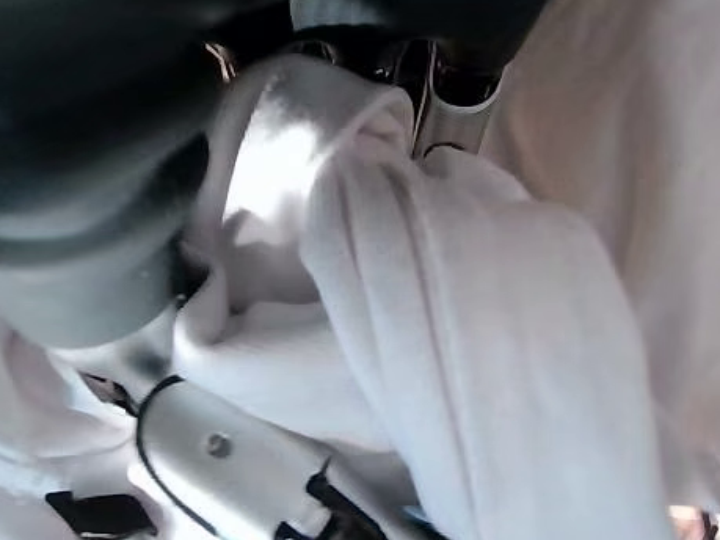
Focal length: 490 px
The spot at <168, 419> lies at roughly 83 millimetres from the camera.
The spot at <603, 272> and the spot at <498, 488> sit about 36 millimetres from each other.
In this image, the depth of the spot at <548, 514> is roughly 78 millimetres.
